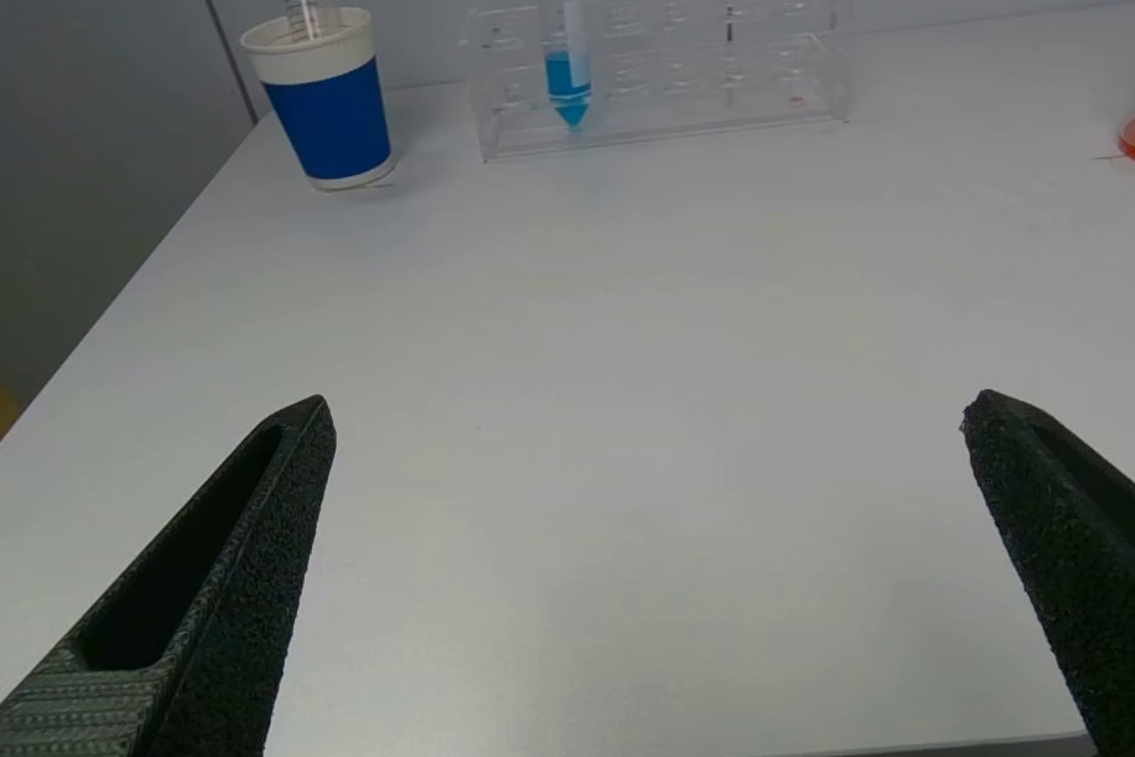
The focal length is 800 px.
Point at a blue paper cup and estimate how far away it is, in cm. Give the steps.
Location: (313, 66)
Endpoints: (278, 114), (379, 84)
Apparent span = sqrt((379 - 278)**2 + (114 - 84)**2) = 105 px
True span ~ 6.3 cm
Depth = focal length * true span / apparent span = 800 * 6.3 / 105 = 48.0 cm
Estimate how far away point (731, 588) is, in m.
0.25
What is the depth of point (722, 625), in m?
0.24
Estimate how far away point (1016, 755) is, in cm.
21.0
